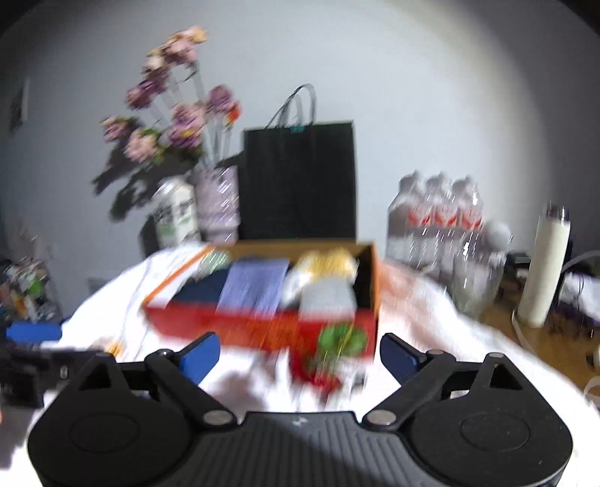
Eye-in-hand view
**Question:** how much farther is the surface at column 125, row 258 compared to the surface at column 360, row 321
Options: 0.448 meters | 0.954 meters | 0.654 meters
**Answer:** 0.654 meters

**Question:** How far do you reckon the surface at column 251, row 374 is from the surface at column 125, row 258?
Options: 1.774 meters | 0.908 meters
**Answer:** 0.908 meters

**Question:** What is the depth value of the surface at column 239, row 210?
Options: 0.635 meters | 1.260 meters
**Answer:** 0.635 meters

